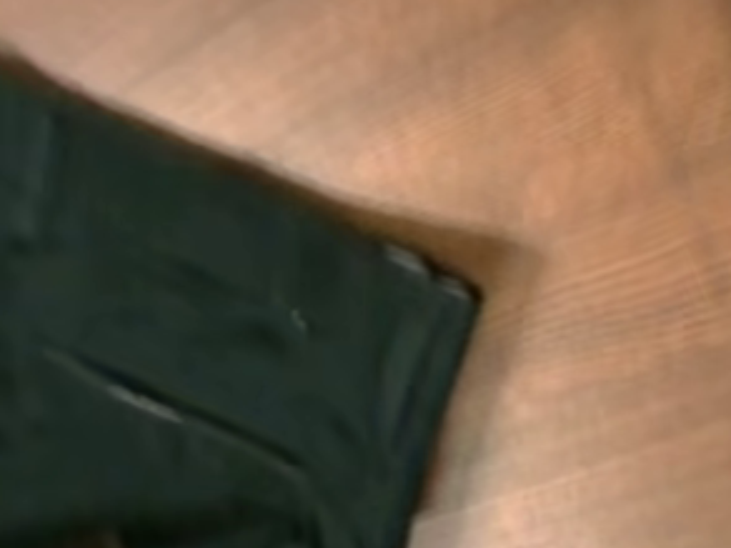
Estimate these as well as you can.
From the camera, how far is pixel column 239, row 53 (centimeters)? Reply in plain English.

From where the picture was taken, pixel column 239, row 53 is about 26.9 centimeters away.

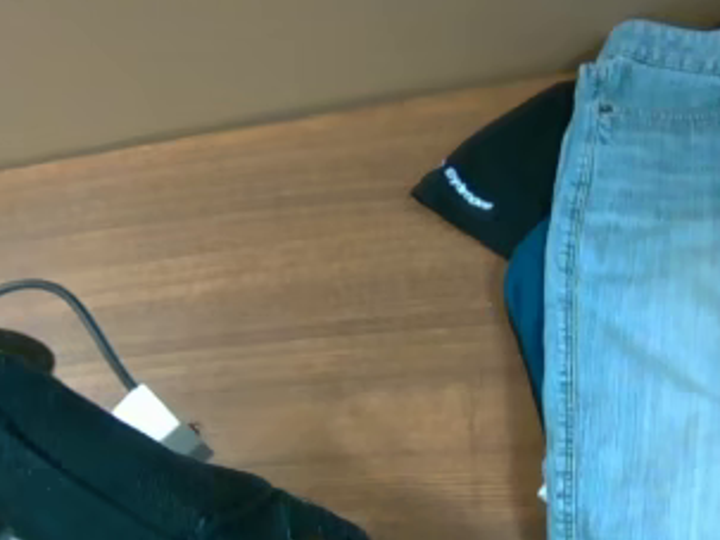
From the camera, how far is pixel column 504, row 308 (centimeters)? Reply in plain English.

From where the picture was taken, pixel column 504, row 308 is about 60.3 centimeters away.

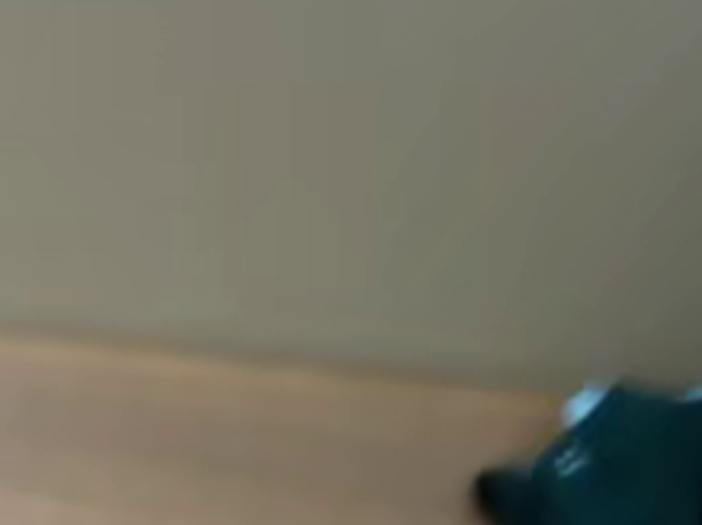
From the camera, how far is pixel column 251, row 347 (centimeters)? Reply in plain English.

From where the picture was taken, pixel column 251, row 347 is about 64.8 centimeters away.

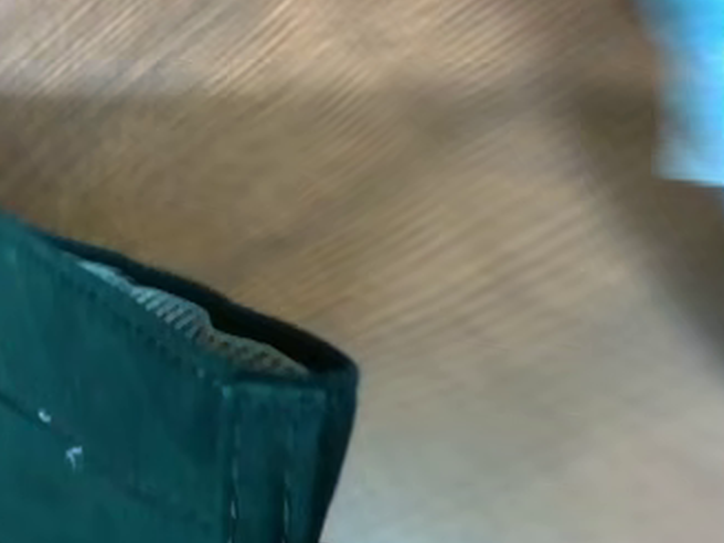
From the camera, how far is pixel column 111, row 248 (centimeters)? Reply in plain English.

From where the picture was taken, pixel column 111, row 248 is about 18.4 centimeters away.

